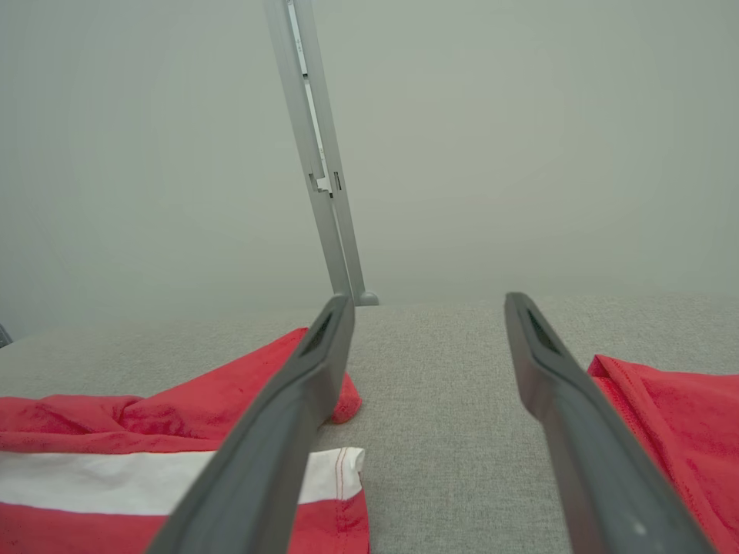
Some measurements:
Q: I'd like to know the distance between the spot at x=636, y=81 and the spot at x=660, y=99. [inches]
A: roughly 2.0 in
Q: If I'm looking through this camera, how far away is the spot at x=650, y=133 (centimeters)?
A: Approximately 58.8 cm.
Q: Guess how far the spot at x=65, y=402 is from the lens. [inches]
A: The camera is 11.9 in from the spot at x=65, y=402.
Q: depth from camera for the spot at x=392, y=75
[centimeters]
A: It's about 65.6 cm away.
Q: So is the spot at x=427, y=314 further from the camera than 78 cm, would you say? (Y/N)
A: N
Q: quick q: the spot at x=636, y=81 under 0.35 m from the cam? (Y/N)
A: N
